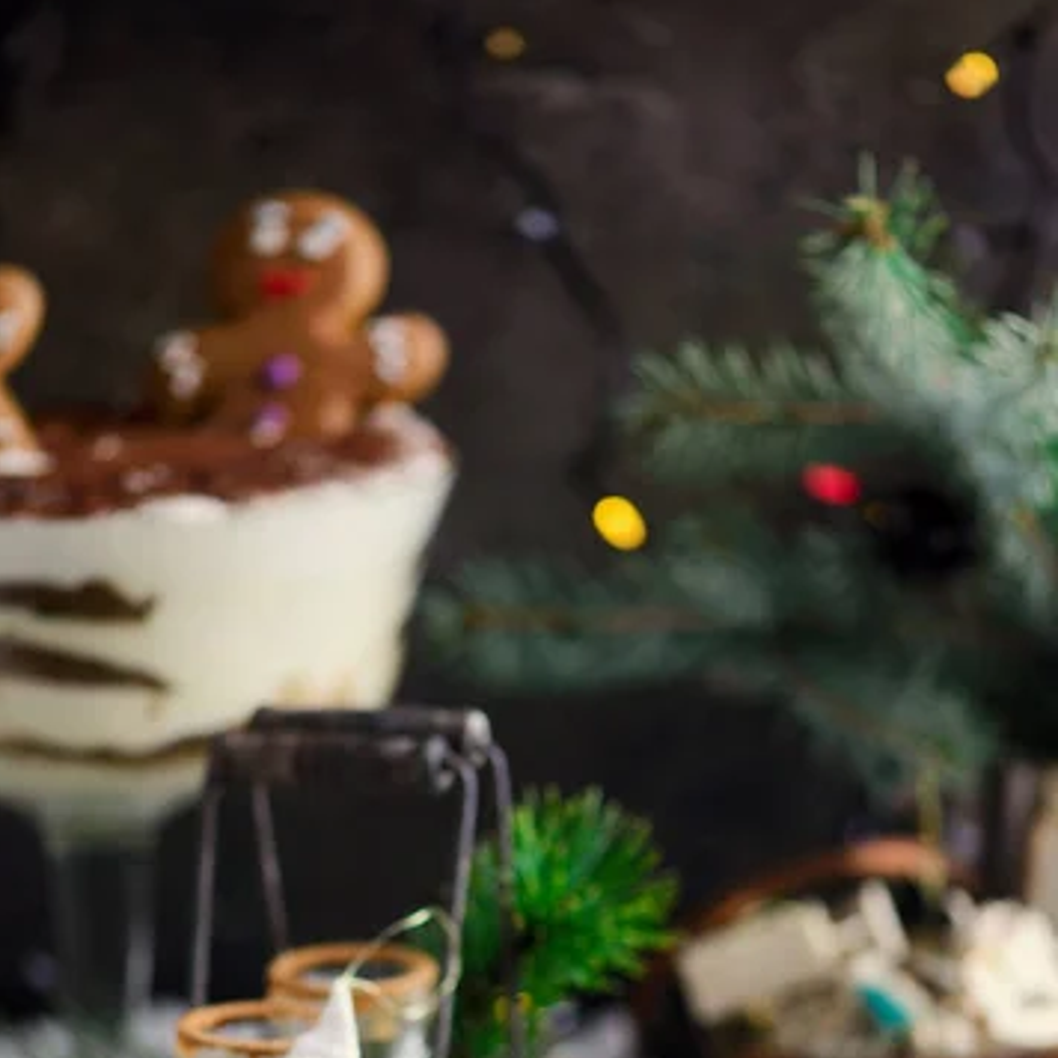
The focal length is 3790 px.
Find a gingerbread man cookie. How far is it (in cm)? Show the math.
Pixel: (298, 328)
Endpoints: (164, 417), (387, 265)
Size in pixels = √((387 − 164)² + (417 − 265)²) = 270 px
Actual size ≈ 8.8 cm
Depth = focal length × actual size ÷ size in pixels = 3790 × 8.8 ÷ 270 = 123.5 cm
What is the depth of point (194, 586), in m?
1.154
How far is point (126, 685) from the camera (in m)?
1.169
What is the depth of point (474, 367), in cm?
139.9
